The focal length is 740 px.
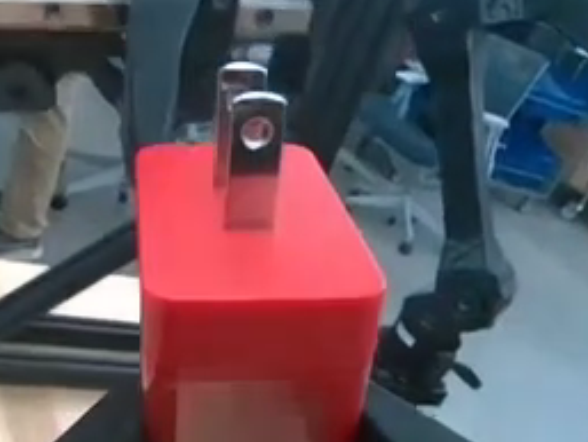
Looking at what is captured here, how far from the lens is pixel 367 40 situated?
20.86 inches

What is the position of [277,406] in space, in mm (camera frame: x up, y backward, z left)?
(-22, -87, 2)

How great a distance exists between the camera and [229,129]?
0.093 meters

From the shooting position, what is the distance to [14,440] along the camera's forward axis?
49.1 cm

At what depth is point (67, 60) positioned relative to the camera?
0.219 metres

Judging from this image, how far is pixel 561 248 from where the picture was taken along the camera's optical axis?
5427 millimetres

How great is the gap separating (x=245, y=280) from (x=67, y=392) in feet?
1.727

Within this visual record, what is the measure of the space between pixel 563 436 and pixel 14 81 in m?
2.980

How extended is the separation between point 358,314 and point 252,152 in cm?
2.4

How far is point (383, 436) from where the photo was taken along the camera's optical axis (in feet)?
0.279

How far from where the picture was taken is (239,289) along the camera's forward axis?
0.082m

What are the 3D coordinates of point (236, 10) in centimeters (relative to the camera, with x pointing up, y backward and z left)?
(5.7, -20.6, 1.6)

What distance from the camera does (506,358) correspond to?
131.00 inches

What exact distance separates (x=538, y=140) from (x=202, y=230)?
573.3 centimetres

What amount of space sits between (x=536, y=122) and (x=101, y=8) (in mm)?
5595

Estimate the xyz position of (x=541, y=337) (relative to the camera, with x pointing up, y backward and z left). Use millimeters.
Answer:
(-567, -3711, -1161)

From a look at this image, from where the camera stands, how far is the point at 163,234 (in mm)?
91

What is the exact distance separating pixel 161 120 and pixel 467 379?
2.244 ft
